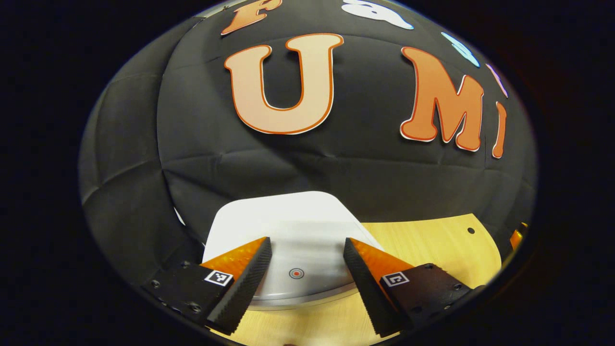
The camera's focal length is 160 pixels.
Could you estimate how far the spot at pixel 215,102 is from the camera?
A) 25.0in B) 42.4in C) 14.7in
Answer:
C
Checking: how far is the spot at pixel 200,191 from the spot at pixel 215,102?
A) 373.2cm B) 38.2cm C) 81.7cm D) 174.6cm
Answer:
B
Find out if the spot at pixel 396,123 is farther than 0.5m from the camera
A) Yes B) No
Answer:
B
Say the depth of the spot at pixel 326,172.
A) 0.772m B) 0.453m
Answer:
B
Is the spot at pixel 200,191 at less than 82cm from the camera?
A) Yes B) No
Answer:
A
